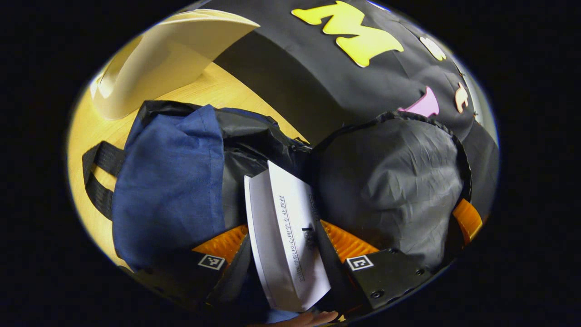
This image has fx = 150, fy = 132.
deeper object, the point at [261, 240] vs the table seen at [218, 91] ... The table seen at [218, 91]
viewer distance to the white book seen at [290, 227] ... 11cm
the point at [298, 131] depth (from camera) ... 49cm
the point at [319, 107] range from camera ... 41cm
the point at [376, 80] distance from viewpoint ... 31cm
